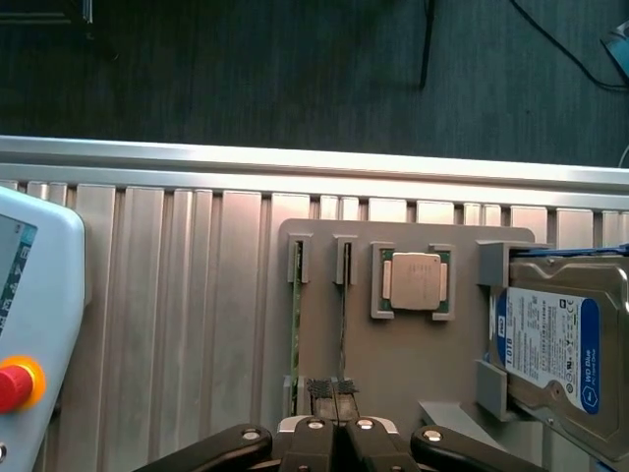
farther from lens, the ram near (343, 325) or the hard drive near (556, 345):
the ram
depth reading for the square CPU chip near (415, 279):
295mm
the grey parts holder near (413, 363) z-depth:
306mm
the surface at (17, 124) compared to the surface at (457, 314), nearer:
the surface at (457, 314)
